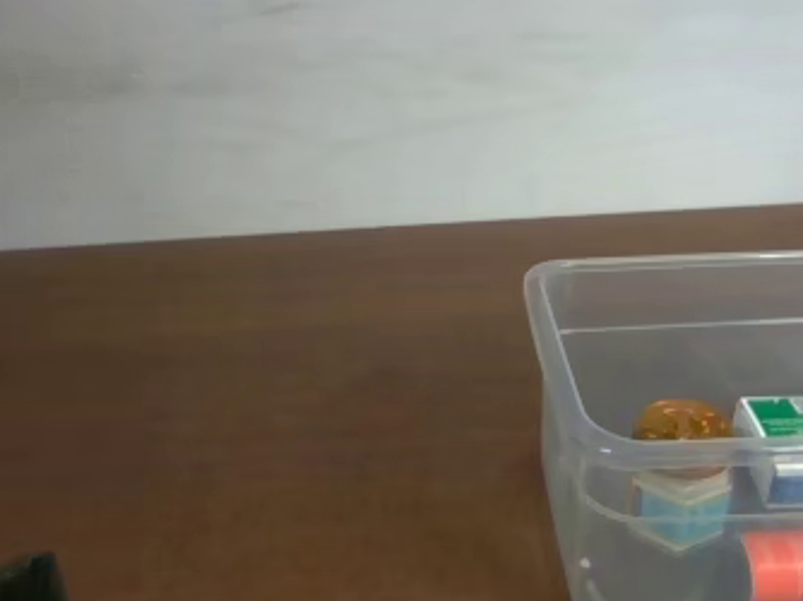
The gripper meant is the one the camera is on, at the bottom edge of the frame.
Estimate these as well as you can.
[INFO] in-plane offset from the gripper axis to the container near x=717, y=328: right by 4.7 in, down by 3.6 in
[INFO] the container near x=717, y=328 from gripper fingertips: 11.5 in
